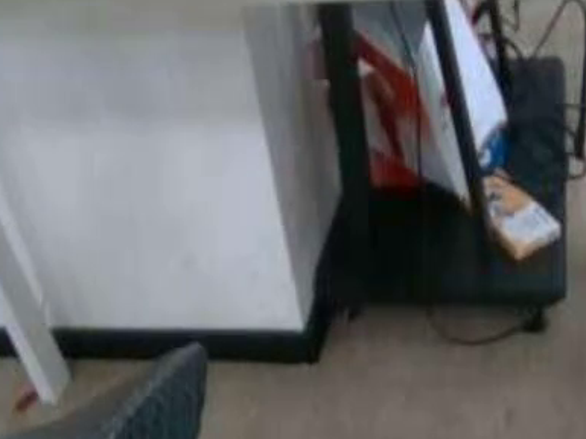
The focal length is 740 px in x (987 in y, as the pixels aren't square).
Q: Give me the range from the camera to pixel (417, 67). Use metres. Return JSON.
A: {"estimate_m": 1.124}
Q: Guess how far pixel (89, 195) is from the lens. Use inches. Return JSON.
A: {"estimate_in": 47.2}
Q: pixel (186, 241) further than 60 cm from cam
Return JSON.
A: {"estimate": true}
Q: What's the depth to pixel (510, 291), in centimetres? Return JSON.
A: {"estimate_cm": 112.7}
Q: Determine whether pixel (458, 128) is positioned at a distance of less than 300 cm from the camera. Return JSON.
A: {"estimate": true}
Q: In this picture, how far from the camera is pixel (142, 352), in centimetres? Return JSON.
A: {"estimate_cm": 130.3}
